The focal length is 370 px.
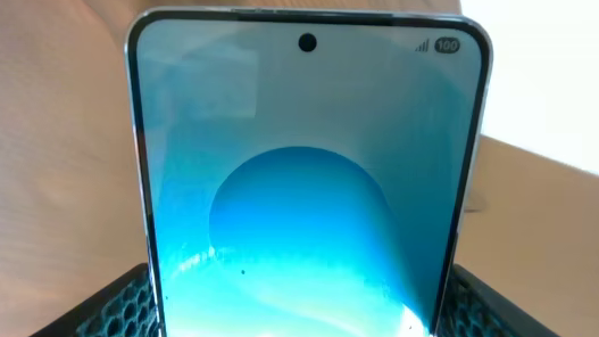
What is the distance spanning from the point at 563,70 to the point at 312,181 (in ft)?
2.265

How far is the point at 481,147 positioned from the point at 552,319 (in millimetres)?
429

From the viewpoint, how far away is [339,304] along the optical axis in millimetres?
90

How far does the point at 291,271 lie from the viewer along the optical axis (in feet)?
0.287

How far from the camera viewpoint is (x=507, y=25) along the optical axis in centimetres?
56.8

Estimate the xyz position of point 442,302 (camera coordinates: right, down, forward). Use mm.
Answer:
(34, 32, 90)

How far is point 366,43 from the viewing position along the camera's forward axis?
0.070 metres

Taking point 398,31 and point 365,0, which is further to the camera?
point 365,0

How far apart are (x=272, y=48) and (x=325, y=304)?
0.199 ft

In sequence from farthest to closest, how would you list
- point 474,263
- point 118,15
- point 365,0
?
point 474,263, point 365,0, point 118,15

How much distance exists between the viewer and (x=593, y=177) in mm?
850

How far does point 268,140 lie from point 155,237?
35mm

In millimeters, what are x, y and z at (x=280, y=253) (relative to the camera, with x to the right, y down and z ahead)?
(-5, 19, 86)

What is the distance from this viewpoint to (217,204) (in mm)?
82

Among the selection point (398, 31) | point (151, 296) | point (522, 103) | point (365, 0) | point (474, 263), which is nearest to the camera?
point (398, 31)

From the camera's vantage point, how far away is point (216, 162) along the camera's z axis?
0.079 metres

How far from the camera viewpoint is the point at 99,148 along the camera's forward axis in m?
0.243

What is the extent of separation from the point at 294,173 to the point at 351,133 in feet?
0.048

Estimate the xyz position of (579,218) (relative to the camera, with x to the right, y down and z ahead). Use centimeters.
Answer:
(63.1, 11.2, 83.9)

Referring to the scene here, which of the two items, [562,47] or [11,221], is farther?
[562,47]

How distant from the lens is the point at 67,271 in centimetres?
26.4

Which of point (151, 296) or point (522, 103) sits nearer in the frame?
point (151, 296)

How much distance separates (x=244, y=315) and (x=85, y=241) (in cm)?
22.3
